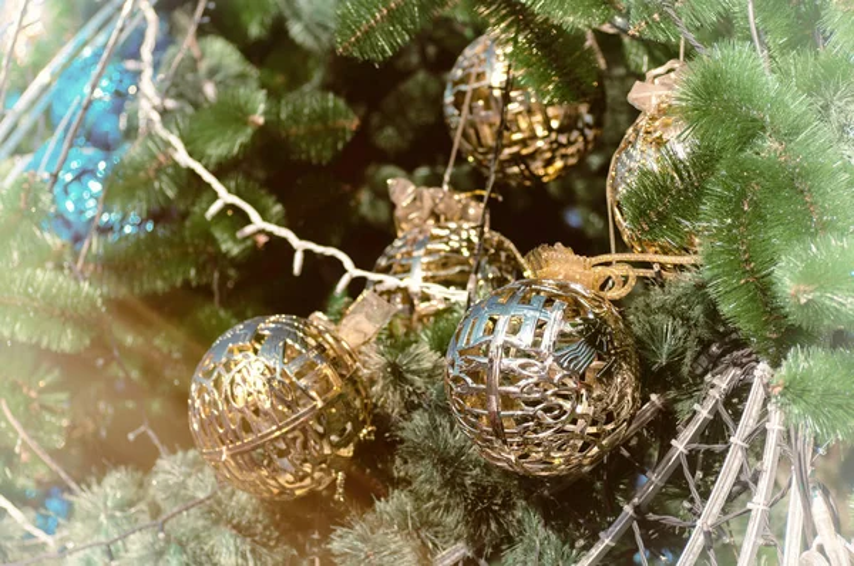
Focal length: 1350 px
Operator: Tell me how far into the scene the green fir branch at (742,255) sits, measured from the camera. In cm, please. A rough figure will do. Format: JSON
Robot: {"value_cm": 58}
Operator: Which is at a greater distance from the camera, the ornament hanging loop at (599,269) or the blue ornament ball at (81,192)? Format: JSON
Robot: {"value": "blue ornament ball"}
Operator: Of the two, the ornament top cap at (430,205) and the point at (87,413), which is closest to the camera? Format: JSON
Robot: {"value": "ornament top cap at (430,205)"}
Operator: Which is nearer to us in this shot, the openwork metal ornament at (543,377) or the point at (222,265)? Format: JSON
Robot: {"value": "openwork metal ornament at (543,377)"}
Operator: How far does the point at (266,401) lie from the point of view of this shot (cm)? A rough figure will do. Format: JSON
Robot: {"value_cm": 71}
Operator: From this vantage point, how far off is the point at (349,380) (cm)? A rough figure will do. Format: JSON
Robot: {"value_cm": 73}
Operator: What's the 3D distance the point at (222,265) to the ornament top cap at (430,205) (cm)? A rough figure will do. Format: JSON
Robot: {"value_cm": 17}
